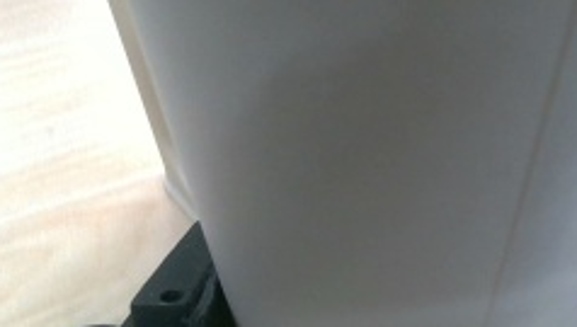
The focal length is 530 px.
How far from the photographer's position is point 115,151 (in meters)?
0.20

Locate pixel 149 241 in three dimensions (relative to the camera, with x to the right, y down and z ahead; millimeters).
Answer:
(-41, 24, 162)

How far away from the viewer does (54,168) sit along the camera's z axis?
0.625ft

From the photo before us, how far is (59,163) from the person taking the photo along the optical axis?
193mm

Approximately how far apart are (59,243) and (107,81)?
0.293 ft

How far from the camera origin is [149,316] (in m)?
0.07

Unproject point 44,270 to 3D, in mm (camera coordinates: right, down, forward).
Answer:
(-69, 31, 156)

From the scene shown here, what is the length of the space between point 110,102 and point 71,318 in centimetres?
10.0

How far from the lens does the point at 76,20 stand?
0.905ft

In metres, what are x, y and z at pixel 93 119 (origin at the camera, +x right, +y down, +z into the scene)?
(-0.073, -0.016, 0.211)

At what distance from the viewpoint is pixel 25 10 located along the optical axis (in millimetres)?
288

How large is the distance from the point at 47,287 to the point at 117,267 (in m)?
0.02

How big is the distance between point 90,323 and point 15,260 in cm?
3.5

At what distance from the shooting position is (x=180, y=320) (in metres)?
0.07

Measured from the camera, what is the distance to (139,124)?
20.6cm

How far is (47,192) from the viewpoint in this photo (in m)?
0.18
